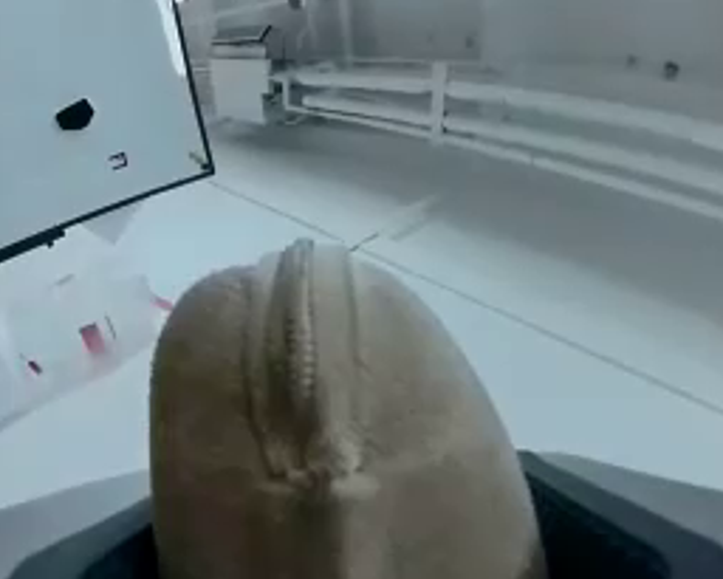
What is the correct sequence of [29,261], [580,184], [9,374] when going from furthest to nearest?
1. [580,184]
2. [29,261]
3. [9,374]

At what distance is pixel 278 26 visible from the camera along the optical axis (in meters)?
3.169

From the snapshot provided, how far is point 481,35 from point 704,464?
2566 mm

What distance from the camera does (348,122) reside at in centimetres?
338.6

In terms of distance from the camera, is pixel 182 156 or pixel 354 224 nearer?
pixel 182 156

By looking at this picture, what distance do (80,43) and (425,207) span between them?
5.338ft

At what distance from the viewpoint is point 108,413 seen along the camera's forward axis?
3.593ft

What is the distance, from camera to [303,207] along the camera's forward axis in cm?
217.9

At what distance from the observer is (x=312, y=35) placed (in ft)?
9.979

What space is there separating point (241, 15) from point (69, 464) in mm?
3835

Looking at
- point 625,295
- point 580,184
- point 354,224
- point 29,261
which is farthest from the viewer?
point 580,184

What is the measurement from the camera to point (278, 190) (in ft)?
7.914

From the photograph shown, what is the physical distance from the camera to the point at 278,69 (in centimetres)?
286.8

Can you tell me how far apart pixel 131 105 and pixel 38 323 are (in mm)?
739

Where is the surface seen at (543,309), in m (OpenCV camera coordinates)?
(0.618, 0.073, 1.385)

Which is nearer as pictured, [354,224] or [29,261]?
[29,261]

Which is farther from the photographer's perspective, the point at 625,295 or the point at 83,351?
the point at 625,295

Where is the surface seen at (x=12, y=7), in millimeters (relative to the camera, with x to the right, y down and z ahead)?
(-1015, -789, 873)

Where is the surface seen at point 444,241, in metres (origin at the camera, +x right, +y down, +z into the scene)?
(0.360, -0.206, 1.811)

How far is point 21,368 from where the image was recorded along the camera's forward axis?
42.29 inches

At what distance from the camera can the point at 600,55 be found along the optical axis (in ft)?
6.598

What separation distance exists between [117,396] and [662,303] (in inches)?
71.93

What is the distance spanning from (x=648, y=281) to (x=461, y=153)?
1.712 meters
